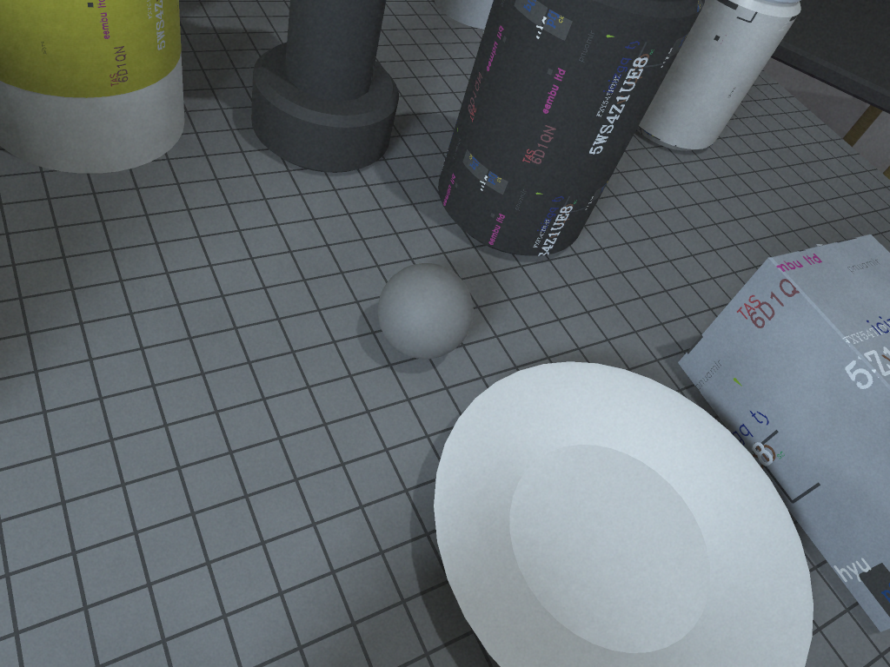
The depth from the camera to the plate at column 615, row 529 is 26.3 centimetres.
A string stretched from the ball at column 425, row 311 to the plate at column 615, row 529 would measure 11.1 centimetres.
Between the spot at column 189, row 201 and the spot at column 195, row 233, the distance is 2.1 centimetres.
